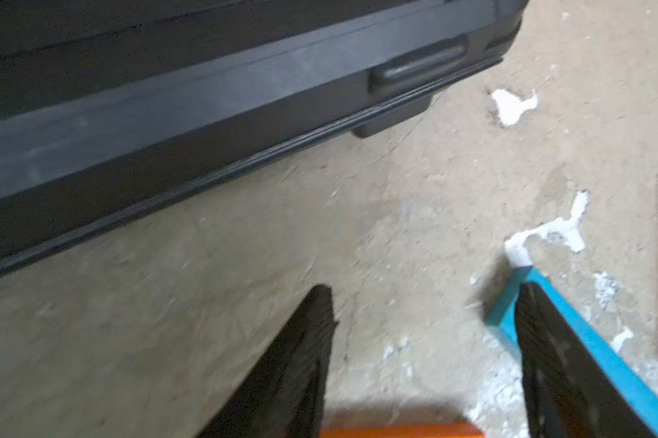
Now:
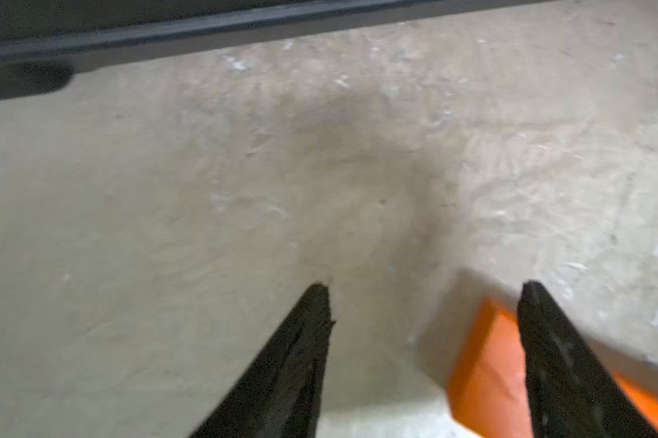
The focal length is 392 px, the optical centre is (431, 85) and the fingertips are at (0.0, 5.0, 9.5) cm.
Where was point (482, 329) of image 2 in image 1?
out of view
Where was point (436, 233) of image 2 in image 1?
[166, 432]
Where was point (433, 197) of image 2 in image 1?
[160, 395]
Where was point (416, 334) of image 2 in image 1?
out of view
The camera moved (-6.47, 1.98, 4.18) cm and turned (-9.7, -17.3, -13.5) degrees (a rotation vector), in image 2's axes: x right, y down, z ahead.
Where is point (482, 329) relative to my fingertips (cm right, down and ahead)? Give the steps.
Match in image 1: out of view, so can't triangulate
Estimated depth ≈ 11.5 cm
Right of the camera ≈ 1.5 cm
Down from the camera ≈ 6.7 cm
From the fingertips = (right, down, depth) - fingertips = (1.5, 6.7, 11.5) - (0.0, 5.0, 9.5) = (1.5, 1.7, 2.0) cm
Between the fingers? no
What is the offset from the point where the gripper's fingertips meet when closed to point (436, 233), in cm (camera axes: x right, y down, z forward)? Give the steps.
Match in image 1: (166, 432)
Lens distortion: small
Corrected for the turn = (166, 432) rotated by (9.7, 17.3, 13.5) degrees = (282, 250)
Shift in x = 282 - 436 = -154 px
Pixels from centre = 282 - 431 = -149 px
Depth = (focal length * move right - pixels from centre * move ahead) / shift = (392 * (-6.47) - (-149) * 4.18) / (-154) = (-2536.24 - (-622.82)) / (-154) = -1913.42 / (-154) = 12.4 cm
Right of the camera ≈ 0.2 cm
Down from the camera ≈ 4.4 cm
From the fingertips = (right, down, depth) - fingertips = (0.2, 4.4, 12.4) - (0.0, 5.0, 9.5) = (0.2, -0.6, 2.9) cm
Between the fingers? no
